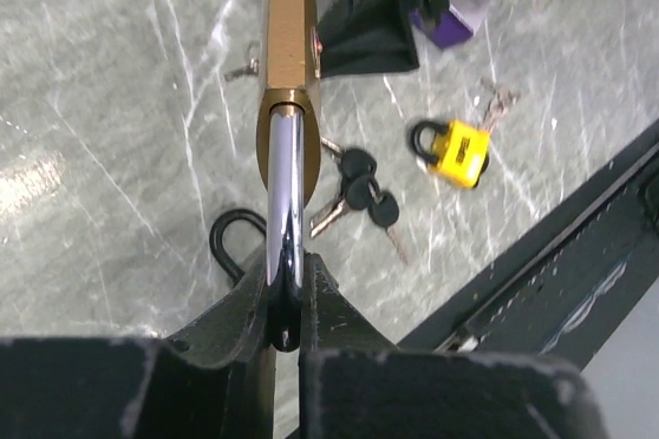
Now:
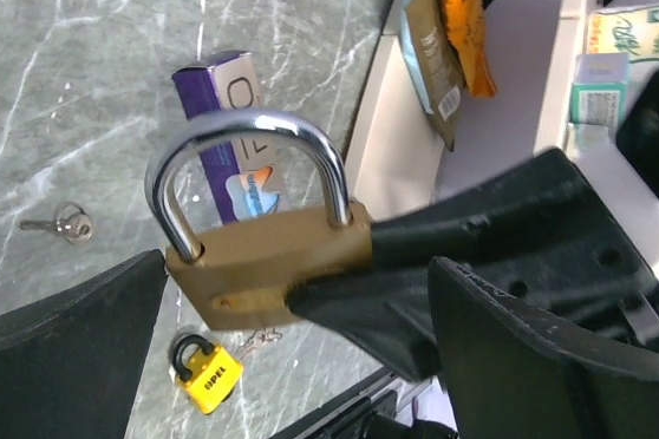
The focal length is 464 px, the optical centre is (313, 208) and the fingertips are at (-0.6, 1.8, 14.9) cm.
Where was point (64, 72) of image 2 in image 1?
out of view
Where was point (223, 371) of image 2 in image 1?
[468, 141]
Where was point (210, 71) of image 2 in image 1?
out of view
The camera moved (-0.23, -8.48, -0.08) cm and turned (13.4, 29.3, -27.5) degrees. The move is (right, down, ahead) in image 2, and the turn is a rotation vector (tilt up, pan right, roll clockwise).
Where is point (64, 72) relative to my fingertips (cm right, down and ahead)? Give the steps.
In image 1: out of view, so can't triangulate
Depth by eye ≈ 27.8 cm
Right of the camera ≈ -15.1 cm
Down from the camera ≈ -8.2 cm
From the fingertips = (right, down, depth) − fingertips = (-15.1, -8.2, 27.8) − (-0.6, 1.8, 14.9) = (-14.5, -10.0, 12.9) cm
If I closed now, would that point be between the fingertips? no
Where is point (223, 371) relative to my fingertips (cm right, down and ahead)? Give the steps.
In image 1: (468, 141)
Lens distortion: small
Without the rotation = (468, 141) rotated by (-13.4, -29.3, 27.5) degrees = (219, 269)
Parallax in y = 269 − 371 = -102 px
Pixels from centre = 269 − 208 = 61 px
Depth = (focal length × move down − pixels from centre × move ahead) ÷ parallax = (464 × (-8.48) − 61 × (-0.08)) ÷ (-102) = (-3934.72 − (-4.88)) ÷ (-102) = -3929.84 ÷ (-102) = 38.5 cm
Right of the camera = (x − centre x) × depth ÷ focal length = (223 − 313) × 38.5 ÷ 464 = -7.5 cm
Down from the camera = (y − centre y) × depth ÷ focal length = (371 − 208) × 38.5 ÷ 464 = 13.5 cm
From the fingertips = (right, down, depth) − fingertips = (-7.5, 13.5, 38.5) − (-0.6, 1.8, 14.9) = (-6.9, 11.7, 23.6) cm
If I closed now, would that point be between the fingertips? no
